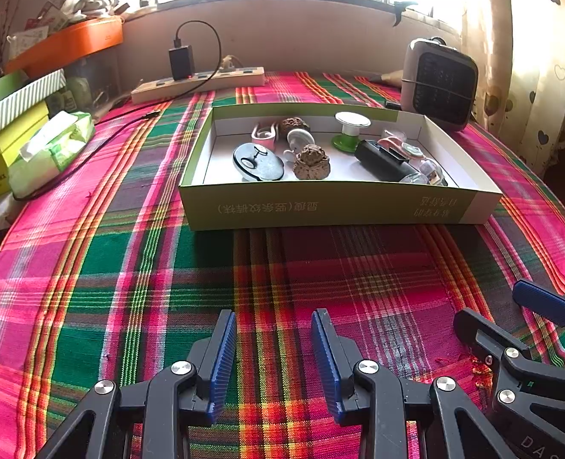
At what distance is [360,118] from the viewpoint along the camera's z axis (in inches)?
9.03

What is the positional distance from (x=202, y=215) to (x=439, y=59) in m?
0.368

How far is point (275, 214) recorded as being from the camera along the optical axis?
0.158 metres

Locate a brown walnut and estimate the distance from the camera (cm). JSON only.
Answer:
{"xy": [311, 162], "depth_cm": 18.3}

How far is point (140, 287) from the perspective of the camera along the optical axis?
136 millimetres

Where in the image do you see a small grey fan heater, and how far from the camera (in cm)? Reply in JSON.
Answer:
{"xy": [439, 84], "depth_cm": 28.3}

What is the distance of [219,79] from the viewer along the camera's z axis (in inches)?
15.96

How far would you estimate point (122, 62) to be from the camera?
460 millimetres

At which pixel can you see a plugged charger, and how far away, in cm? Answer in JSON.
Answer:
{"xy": [181, 63], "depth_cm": 39.0}

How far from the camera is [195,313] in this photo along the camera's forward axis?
127 mm

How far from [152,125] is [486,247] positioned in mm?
396

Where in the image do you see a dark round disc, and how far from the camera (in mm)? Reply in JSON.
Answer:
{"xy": [258, 163], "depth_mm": 189}

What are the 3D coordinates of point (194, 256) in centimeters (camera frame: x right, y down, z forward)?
(-5.4, 1.6, 15.4)

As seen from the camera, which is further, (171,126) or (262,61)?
(262,61)

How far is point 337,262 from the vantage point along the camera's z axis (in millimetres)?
152

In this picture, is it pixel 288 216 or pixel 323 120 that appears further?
pixel 323 120

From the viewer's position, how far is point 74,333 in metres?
0.110

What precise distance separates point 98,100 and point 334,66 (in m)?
0.549

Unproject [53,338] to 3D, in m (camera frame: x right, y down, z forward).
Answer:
(-0.140, 0.064, 0.105)

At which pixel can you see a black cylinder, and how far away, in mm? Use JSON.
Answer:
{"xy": [384, 165], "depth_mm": 201}

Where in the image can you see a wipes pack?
(53,148)

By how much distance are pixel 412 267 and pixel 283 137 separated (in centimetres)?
17.0

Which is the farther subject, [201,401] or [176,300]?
[176,300]
